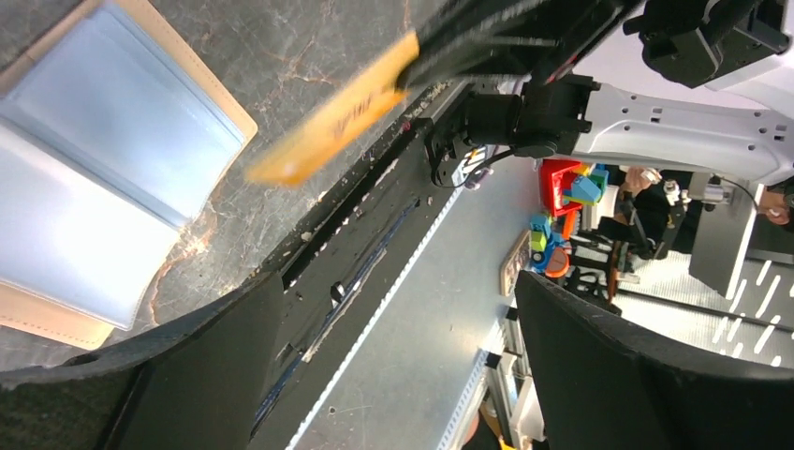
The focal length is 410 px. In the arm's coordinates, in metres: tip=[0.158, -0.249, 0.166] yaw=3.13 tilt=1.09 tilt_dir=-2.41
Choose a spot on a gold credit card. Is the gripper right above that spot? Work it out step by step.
Gold credit card: pixel (301, 152)
Going straight down, the gripper lands at: (185, 222)
Error right in the image ≈ 0.003 m
Error up in the image ≈ 0.043 m
Image right, in the arm's axes = (cos(yaw), sin(yaw)) = (cos(3.13), sin(3.13)) = (-1.000, 0.012)
Image up, in the arm's axes = (-sin(yaw), cos(yaw)) = (-0.012, -1.000)
Move = error right × image right + error up × image up = 0.003 × (-1.000, 0.012) + 0.043 × (-0.012, -1.000) = (-0.004, -0.043) m
Target = tip + move = (0.158, -0.249) + (-0.004, -0.043) = (0.154, -0.292) m
Length of the move = √((-0.004)² + (-0.043)²) = 0.043 m
Lined up (within 0.02 m)? 0.043 ≥ 0.02, so no
